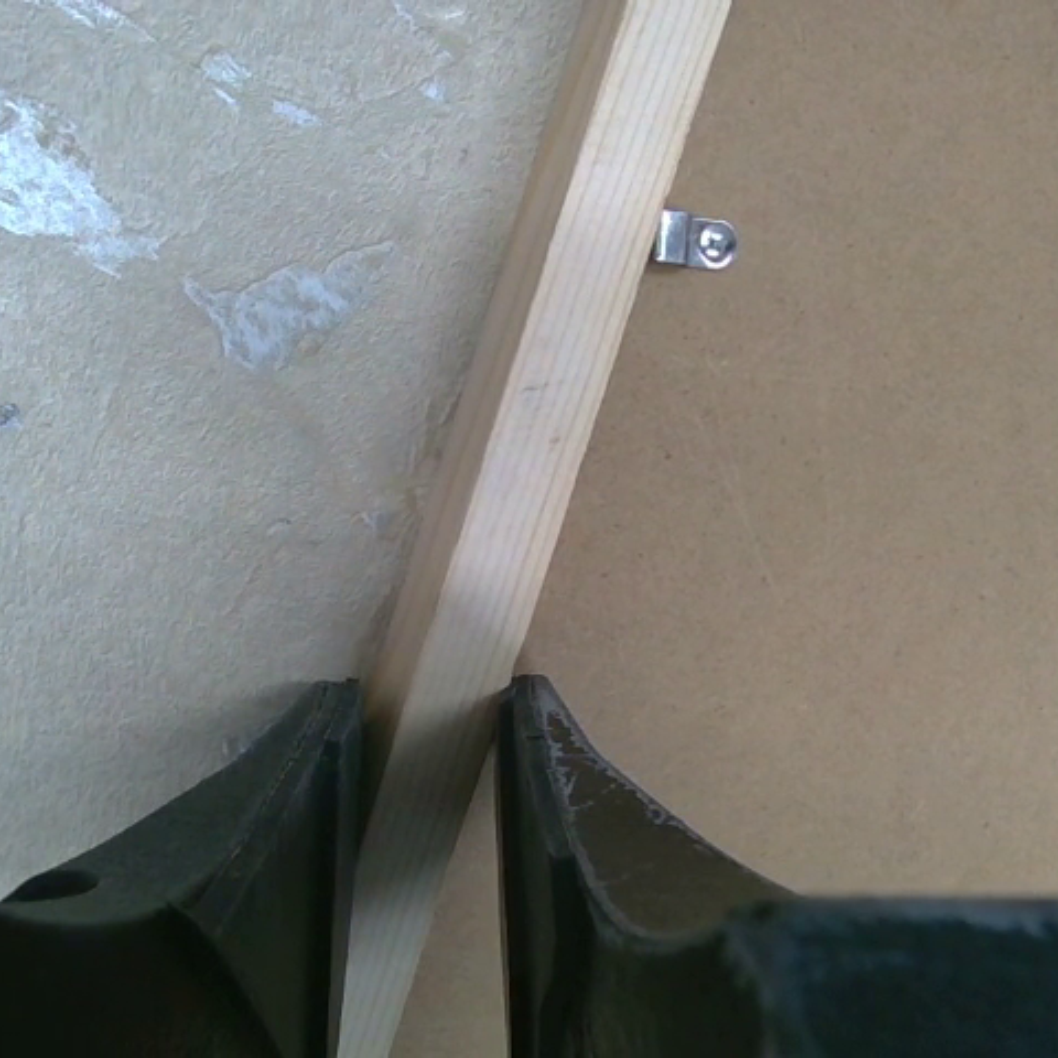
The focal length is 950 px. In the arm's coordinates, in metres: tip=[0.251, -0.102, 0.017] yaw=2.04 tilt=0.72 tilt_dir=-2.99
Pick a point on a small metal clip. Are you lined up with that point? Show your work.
Small metal clip: pixel (693, 243)
Going straight down, the gripper lands at: (434, 698)
Offset right in the picture ≈ 0.044 m
Offset up in the picture ≈ 0.072 m
Picture right, in the arm's axes = (cos(yaw), sin(yaw)) = (cos(2.04), sin(2.04)) = (-0.452, 0.892)
Picture up, in the arm's axes = (-sin(yaw), cos(yaw)) = (-0.892, -0.452)
Move = offset right × picture right + offset up × picture up = 0.044 × (-0.452, 0.892) + 0.072 × (-0.892, -0.452) = (-0.084, 0.007) m
New position = tip + move = (0.251, -0.102) + (-0.084, 0.007) = (0.167, -0.095) m
Distance to move = √((-0.084)² + 0.007²) = 0.084 m
Lined up (within 0.02 m)? 0.084 ≥ 0.02, so no
